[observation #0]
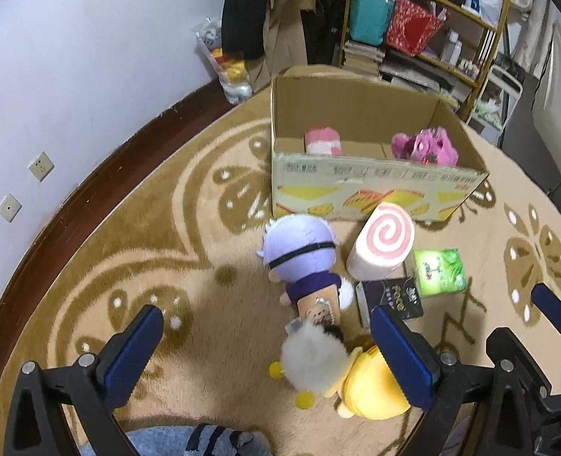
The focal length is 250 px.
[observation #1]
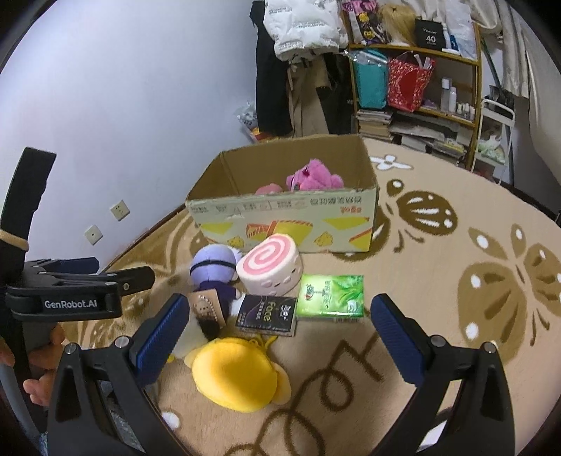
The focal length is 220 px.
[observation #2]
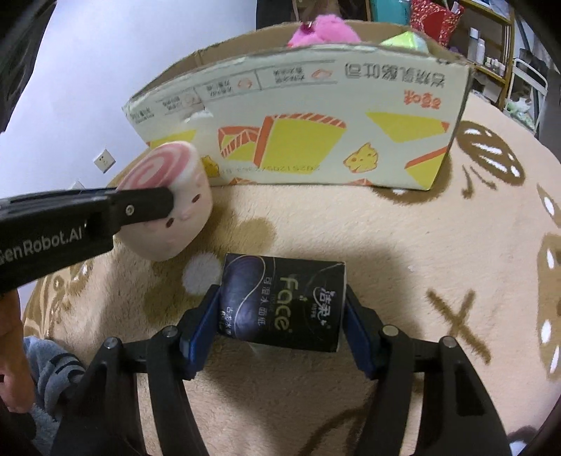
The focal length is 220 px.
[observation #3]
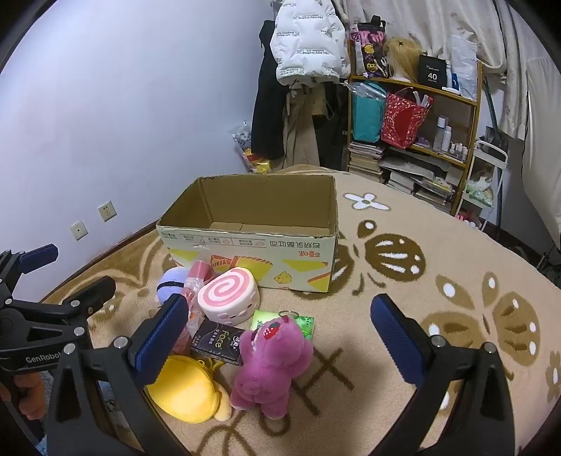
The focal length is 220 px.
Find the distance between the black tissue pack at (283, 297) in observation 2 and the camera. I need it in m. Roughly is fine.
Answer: 0.10 meters
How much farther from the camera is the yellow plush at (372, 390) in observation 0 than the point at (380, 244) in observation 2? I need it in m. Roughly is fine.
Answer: 0.02 meters
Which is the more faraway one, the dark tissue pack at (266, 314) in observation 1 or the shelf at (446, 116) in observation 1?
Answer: The shelf
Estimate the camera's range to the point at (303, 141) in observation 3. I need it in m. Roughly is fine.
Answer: 1.16 meters
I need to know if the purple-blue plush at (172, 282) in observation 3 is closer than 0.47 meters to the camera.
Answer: Yes
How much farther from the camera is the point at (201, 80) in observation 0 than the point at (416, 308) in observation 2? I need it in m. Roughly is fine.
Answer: 0.96 meters
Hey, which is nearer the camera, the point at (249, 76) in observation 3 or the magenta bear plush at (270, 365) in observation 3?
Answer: The magenta bear plush at (270, 365) in observation 3
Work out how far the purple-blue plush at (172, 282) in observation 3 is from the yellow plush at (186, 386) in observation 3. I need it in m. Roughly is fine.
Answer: 0.15 meters
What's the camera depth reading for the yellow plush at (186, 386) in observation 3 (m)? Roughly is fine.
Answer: 0.17 meters
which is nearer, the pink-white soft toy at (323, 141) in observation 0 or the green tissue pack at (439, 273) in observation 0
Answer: The green tissue pack
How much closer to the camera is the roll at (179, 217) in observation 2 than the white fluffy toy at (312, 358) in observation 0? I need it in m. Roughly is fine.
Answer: 0.04 meters
